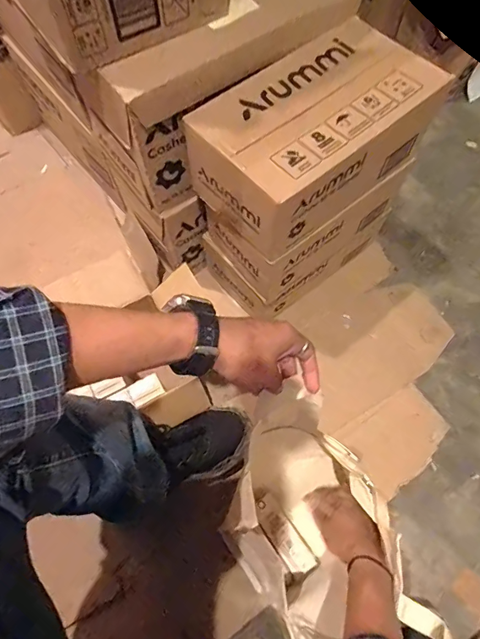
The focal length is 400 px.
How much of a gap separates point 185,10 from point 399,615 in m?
0.71

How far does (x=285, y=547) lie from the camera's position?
58.8cm

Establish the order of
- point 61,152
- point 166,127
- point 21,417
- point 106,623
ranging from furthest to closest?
point 61,152 > point 106,623 > point 166,127 > point 21,417

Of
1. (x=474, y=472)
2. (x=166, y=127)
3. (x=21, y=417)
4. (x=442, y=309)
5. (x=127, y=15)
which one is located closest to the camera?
(x=21, y=417)

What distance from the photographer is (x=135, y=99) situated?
0.45 meters

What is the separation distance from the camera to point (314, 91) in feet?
1.64

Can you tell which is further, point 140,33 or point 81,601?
point 81,601

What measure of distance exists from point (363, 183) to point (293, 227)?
0.13 metres

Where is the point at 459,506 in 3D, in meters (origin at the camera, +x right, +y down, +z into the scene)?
(0.353, 0.301, 0.650)

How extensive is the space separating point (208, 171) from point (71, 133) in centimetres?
56.8

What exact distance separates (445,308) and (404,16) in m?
0.67

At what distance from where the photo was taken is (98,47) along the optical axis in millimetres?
440

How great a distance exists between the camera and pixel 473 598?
1.970 ft

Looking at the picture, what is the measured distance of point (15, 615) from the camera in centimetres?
30.5

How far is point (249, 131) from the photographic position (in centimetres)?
47.4

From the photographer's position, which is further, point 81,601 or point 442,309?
point 442,309

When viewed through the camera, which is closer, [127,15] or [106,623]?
[127,15]

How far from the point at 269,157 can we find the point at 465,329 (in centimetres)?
54.6

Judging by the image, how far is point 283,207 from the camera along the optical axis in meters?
0.45

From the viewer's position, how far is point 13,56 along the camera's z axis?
79.3 cm

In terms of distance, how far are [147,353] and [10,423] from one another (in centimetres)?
9.5

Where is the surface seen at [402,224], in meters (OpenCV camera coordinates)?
(0.336, -0.196, 0.835)

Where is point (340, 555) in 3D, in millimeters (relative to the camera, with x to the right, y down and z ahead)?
(123, 288, 494)
